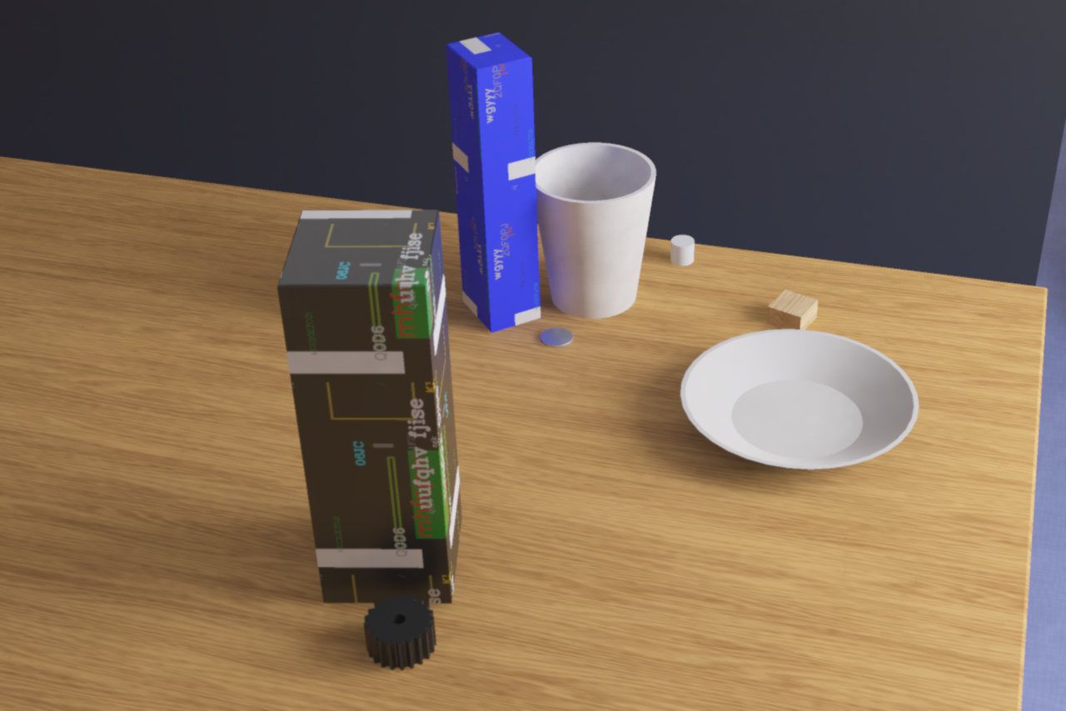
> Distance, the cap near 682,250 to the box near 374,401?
41.3 centimeters
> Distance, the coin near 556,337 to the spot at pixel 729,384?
13.1 centimeters
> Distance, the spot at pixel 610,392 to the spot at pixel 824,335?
14.6 centimeters
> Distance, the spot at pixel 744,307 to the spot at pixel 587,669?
36.3 centimeters
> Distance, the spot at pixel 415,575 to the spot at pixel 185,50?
94.7 centimeters
